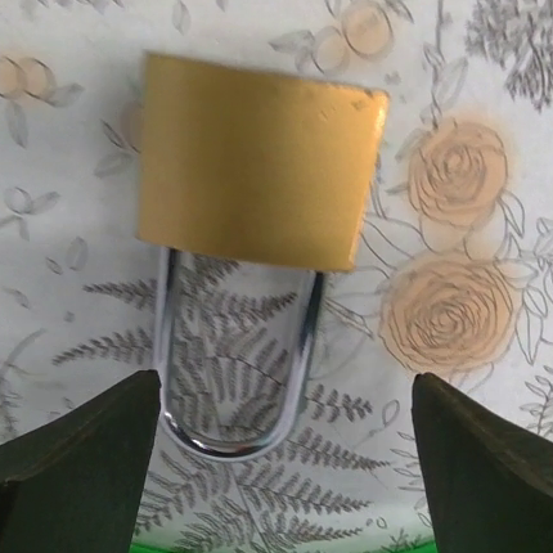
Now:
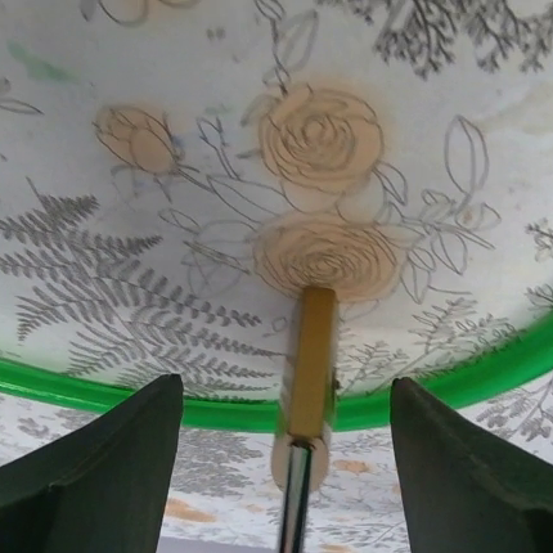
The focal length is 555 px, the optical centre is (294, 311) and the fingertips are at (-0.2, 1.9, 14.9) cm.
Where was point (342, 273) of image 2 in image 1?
[462, 328]
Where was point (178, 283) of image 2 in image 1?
[296, 358]
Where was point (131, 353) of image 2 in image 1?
[214, 482]
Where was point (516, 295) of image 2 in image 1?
out of view
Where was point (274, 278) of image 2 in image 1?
[396, 342]
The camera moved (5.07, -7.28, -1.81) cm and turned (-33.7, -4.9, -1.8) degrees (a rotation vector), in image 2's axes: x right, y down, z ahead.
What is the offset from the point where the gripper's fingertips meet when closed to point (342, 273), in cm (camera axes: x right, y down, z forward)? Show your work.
Match in image 1: (462, 328)
Lens distortion: small
With the camera's turn undone = (462, 328) rotated by (33.7, 4.9, 1.8) degrees = (557, -33)
Disparity in y = -33 - 273 = -306 px
Pixels from centre = -33 - 311 = -344 px
Depth = (focal length * move down - pixels from centre * move ahead) / disparity = (555 * (-7.28) - (-344) * (-1.81)) / (-306) = (-4040.4 - 622.64) / (-306) = -4663.04 / (-306) = 15.2 cm
Right of the camera = (x - centre x) * depth / focal length = (342 - 294) * 15.2 / 555 = 1.3 cm
Down from the camera = (y - centre y) * depth / focal length = (273 - 311) * 15.2 / 555 = -1.0 cm
From the fingertips = (right, down, depth) - fingertips = (1.3, -1.0, 15.2) - (-0.2, 1.9, 14.9) = (1.5, -2.9, 0.3) cm
Is that point where the fingertips would close? no
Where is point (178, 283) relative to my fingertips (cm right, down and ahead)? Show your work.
Match in image 1: (296, 358)
Lens distortion: small
With the camera's turn undone = (296, 358) rotated by (33.7, 4.9, 1.8) degrees = (353, 5)
Disparity in y = 5 - 283 = -278 px
Pixels from centre = 5 - 311 = -306 px
Depth = (focal length * move down - pixels from centre * move ahead) / disparity = (555 * (-7.28) - (-306) * (-1.81)) / (-278) = (-4040.4 - 553.86) / (-278) = -4594.26 / (-278) = 16.5 cm
Right of the camera = (x - centre x) * depth / focal length = (178 - 294) * 16.5 / 555 = -3.4 cm
Down from the camera = (y - centre y) * depth / focal length = (283 - 311) * 16.5 / 555 = -0.8 cm
From the fingertips = (right, down, depth) - fingertips = (-3.4, -0.8, 16.5) - (-0.2, 1.9, 14.9) = (-3.2, -2.7, 1.6) cm
Is that point where the fingertips would close? no
